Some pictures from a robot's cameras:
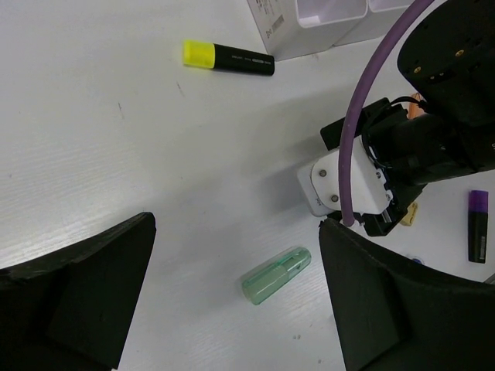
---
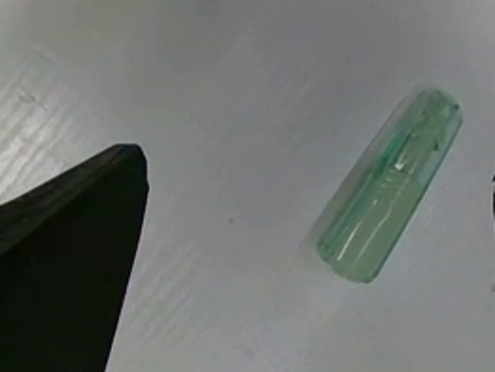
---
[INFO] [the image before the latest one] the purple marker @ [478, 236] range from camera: 17.0 inches
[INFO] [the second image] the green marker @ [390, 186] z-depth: 11.9 inches
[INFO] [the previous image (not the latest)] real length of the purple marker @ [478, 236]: 4.1 inches
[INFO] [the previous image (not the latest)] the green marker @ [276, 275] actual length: 3.4 inches
